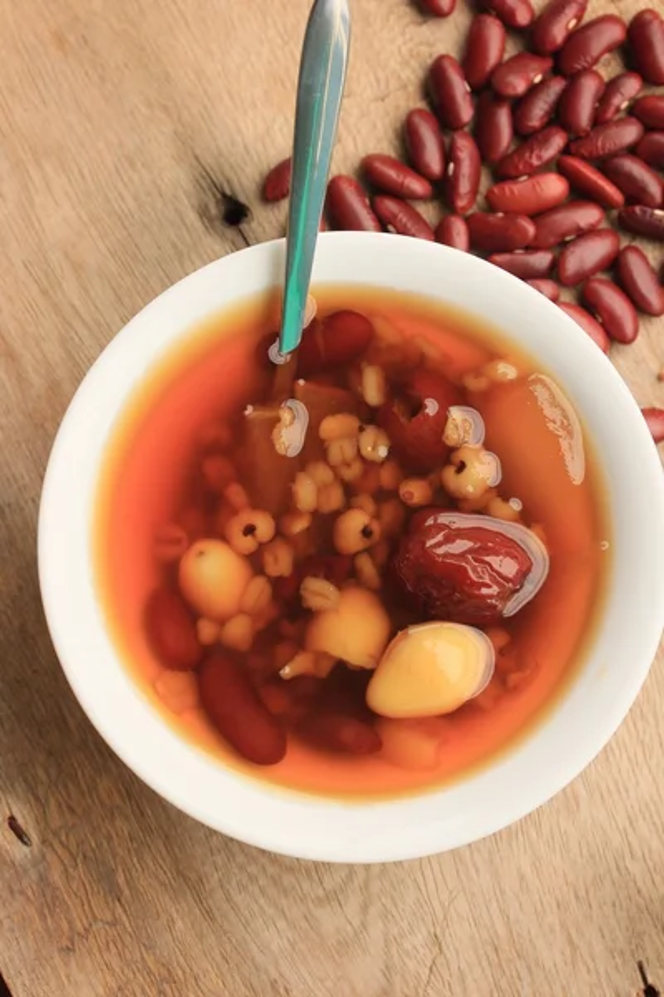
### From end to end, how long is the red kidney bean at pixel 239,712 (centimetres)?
2.4 cm

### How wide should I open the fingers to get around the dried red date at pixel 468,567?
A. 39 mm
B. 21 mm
B

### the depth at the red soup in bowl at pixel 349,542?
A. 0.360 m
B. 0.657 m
A

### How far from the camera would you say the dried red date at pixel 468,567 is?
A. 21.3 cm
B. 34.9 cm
B

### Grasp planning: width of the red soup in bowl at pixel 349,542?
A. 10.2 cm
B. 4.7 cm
A

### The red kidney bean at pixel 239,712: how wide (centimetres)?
1.0 cm

